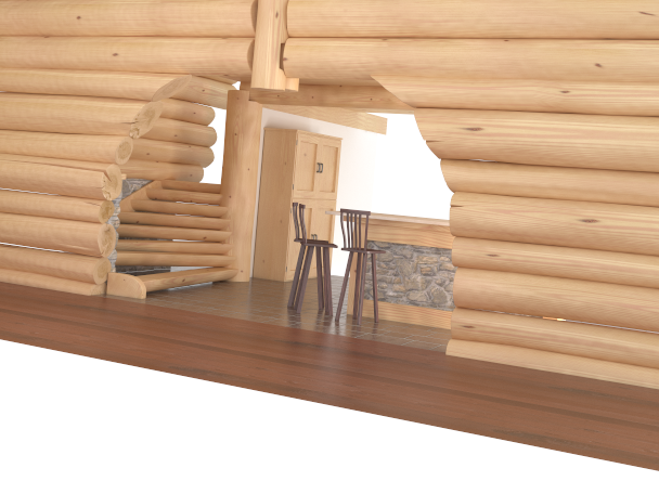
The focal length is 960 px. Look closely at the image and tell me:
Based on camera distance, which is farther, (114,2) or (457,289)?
(114,2)

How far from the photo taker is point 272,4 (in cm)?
1045

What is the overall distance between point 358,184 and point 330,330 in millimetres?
8914

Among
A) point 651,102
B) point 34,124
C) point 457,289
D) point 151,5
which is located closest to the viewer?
point 651,102

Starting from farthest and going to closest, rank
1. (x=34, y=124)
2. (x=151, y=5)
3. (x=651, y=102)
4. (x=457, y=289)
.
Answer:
1. (x=34, y=124)
2. (x=151, y=5)
3. (x=457, y=289)
4. (x=651, y=102)

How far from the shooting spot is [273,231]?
15.3m

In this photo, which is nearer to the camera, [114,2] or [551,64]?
[551,64]

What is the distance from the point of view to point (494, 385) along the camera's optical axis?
845 centimetres

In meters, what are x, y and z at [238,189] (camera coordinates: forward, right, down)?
(14.54, -1.38, -0.88)

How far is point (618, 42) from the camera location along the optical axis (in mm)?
9188

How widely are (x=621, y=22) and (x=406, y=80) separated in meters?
2.15

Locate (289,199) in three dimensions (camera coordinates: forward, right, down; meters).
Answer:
(15.12, -0.62, -0.74)

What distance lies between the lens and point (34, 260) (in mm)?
11968

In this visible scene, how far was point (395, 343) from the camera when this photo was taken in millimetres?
10132

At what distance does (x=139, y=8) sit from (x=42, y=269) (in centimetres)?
349

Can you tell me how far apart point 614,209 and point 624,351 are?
4.30 ft

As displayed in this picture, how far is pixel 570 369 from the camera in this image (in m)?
9.31

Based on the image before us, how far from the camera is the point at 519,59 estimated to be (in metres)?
9.47

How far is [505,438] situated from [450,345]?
3162mm

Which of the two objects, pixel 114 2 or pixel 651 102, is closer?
pixel 651 102

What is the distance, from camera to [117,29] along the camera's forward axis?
37.6ft

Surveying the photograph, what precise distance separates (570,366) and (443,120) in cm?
267

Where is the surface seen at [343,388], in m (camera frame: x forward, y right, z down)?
(7.70, 0.10, 1.11)
